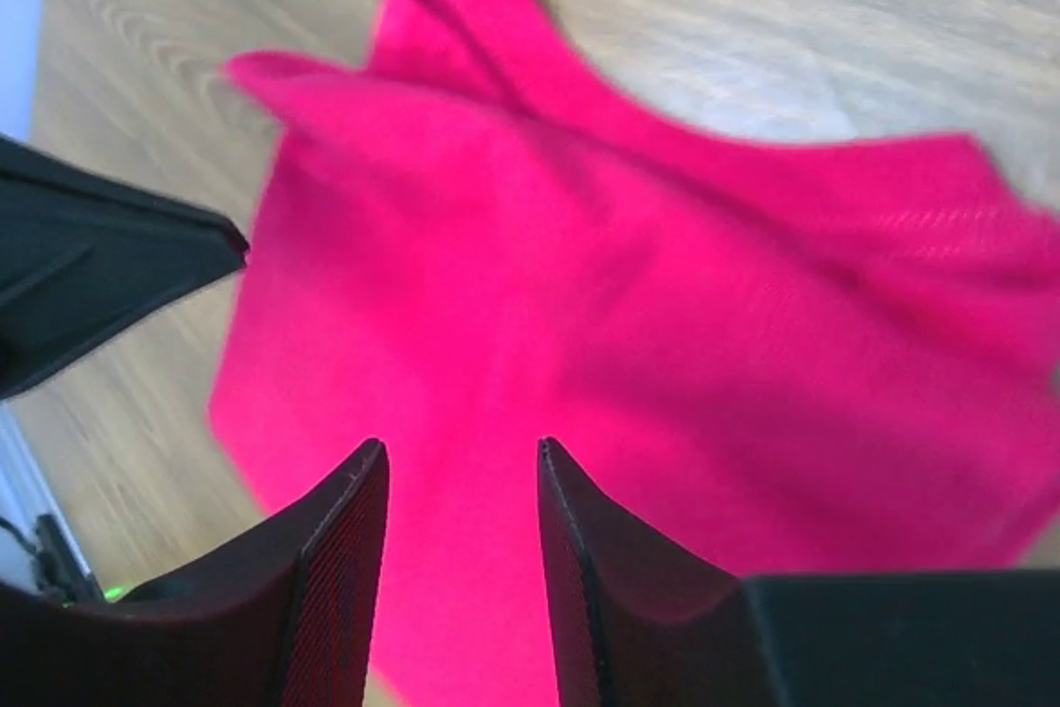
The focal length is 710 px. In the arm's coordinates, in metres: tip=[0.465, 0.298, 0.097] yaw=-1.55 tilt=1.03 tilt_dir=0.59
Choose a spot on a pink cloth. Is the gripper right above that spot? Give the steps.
Pink cloth: pixel (794, 347)
Where the gripper would land: (643, 412)
Offset right in the image ≈ 0.043 m
Offset up in the image ≈ 0.020 m
Image right, in the arm's axes = (cos(yaw), sin(yaw)) = (cos(-1.55), sin(-1.55)) = (0.021, -1.000)
Image up, in the arm's axes = (-sin(yaw), cos(yaw)) = (1.000, 0.021)
Move = offset right * image right + offset up * image up = 0.043 * (0.021, -1.000) + 0.020 * (1.000, 0.021) = (0.021, -0.043) m
Target = tip + move = (0.465, 0.298) + (0.021, -0.043) = (0.486, 0.255) m
Distance to move = sqrt(0.021^2 + (-0.043)^2) = 0.048 m
Lined up (within 0.02 m)? 0.048 >= 0.02, so no
